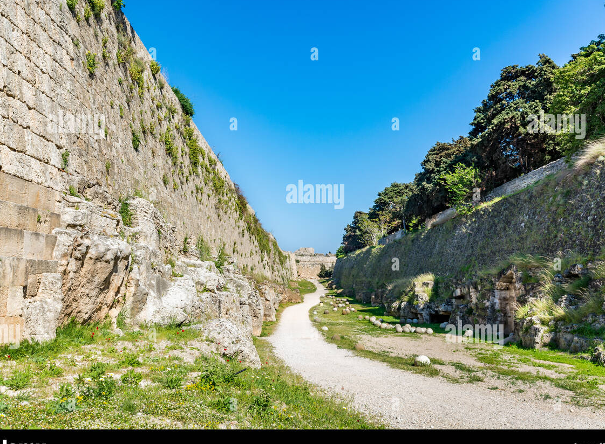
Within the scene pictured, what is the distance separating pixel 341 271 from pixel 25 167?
61453 mm

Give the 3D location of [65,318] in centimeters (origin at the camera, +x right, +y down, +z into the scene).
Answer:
(-420, 171, 640)

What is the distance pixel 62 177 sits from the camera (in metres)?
7.77

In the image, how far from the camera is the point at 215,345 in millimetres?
8232

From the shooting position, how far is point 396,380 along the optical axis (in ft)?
33.2

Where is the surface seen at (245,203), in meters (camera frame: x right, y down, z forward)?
(-4.98, -1.61, 31.31)

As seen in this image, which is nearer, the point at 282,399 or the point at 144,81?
the point at 282,399

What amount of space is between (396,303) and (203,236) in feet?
47.5

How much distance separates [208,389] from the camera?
532cm

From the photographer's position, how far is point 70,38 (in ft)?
28.7

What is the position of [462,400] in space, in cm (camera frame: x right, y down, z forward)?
(369, 411, 798)

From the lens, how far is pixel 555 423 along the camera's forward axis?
608 centimetres

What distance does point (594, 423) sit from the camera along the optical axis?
19.4 feet

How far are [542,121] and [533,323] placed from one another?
17.6 metres

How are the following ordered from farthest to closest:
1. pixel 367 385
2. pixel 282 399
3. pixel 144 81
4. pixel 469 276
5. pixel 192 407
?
pixel 469 276 → pixel 144 81 → pixel 367 385 → pixel 282 399 → pixel 192 407

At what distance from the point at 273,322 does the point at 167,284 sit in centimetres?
1434

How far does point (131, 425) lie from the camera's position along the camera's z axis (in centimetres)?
376

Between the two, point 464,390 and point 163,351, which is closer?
point 163,351

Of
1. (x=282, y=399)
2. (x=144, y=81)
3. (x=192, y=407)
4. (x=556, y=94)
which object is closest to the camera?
(x=192, y=407)

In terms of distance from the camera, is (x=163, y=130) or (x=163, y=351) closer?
(x=163, y=351)

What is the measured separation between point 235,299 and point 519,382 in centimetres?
984

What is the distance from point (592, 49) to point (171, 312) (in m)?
32.0

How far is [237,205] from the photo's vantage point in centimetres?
2835
